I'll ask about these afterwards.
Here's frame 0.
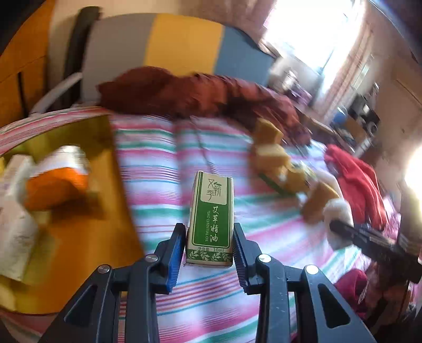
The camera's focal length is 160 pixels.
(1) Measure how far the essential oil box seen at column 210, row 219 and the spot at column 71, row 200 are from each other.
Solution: It's about 20.5 centimetres.
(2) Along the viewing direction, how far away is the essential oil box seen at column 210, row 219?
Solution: 10.8 centimetres.
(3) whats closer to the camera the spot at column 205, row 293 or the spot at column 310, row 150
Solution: Closer: the spot at column 205, row 293
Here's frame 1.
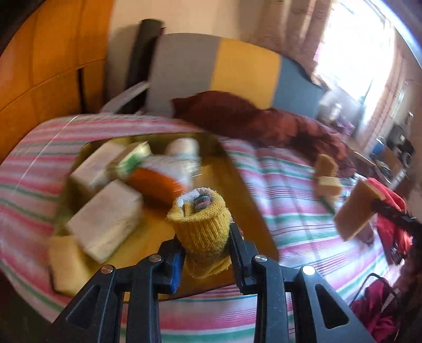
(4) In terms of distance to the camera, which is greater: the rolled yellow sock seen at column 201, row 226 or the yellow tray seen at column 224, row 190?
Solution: The yellow tray sits farther back.
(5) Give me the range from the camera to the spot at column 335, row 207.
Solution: I'd estimate 31.2 centimetres.
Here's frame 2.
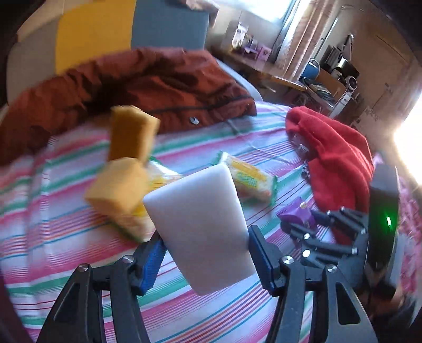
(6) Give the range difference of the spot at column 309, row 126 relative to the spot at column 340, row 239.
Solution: My estimate is 9.7 centimetres.
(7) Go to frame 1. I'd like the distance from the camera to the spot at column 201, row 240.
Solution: I'd estimate 9.0 centimetres.
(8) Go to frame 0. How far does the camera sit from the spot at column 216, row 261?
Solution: Around 9.4 centimetres.
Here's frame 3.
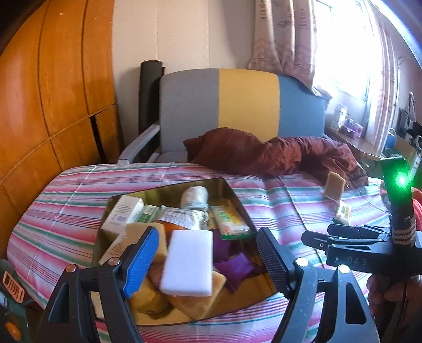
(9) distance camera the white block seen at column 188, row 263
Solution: The depth is 17.7 centimetres.
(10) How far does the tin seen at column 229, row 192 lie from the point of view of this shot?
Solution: 34.6 centimetres from the camera.
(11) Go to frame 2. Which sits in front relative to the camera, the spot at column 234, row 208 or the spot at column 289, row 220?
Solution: Going with the spot at column 234, row 208.
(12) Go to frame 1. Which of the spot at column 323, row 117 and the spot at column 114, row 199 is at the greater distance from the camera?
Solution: The spot at column 323, row 117, by depth.
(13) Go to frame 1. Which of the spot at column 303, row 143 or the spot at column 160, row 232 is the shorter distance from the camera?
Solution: I'd say the spot at column 160, row 232.
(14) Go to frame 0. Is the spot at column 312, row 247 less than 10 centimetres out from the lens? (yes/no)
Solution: No.
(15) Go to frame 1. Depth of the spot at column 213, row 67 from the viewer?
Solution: Roughly 74.4 centimetres.
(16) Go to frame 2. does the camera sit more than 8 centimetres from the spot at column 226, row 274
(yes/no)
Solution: Yes.
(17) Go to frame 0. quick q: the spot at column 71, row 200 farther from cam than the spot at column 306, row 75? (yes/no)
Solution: No.
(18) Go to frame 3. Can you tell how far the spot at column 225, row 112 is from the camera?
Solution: 89.3 centimetres.
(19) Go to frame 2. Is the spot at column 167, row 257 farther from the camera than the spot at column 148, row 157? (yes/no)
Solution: No.
